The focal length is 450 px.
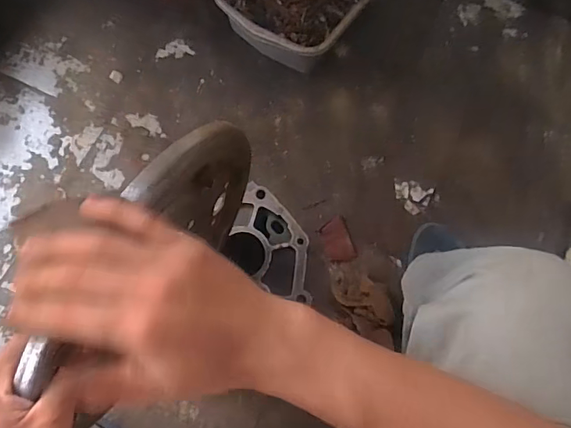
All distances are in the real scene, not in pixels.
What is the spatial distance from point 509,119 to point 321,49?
413 millimetres

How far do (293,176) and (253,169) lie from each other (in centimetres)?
8.0

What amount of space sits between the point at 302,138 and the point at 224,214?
0.43 metres

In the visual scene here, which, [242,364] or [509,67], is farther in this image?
[509,67]

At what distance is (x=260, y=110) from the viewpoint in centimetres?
91.1

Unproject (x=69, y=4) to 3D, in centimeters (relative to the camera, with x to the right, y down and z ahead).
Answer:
(-49.4, -47.8, 97.2)

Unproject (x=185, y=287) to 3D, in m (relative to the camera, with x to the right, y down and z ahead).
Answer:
(-0.054, 0.039, 0.245)

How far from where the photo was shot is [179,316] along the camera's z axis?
240mm

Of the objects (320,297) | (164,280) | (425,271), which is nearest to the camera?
(164,280)

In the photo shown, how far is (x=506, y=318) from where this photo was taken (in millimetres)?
344

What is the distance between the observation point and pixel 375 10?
941 millimetres

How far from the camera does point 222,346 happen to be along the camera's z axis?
0.829ft

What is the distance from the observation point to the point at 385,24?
3.078 ft

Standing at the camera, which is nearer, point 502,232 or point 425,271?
point 425,271

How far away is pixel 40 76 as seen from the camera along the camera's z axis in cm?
91.6

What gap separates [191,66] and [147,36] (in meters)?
0.12

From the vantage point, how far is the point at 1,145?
0.88 meters

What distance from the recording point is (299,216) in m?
0.86

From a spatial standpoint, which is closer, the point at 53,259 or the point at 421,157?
the point at 53,259

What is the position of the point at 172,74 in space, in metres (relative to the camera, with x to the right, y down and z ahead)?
(-0.242, -0.298, 0.930)

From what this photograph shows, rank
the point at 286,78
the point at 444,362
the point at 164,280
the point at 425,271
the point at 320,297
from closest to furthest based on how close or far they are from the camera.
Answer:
the point at 164,280 < the point at 444,362 < the point at 425,271 < the point at 320,297 < the point at 286,78

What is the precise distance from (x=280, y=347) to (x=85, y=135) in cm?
78.3

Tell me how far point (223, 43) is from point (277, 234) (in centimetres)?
54.4
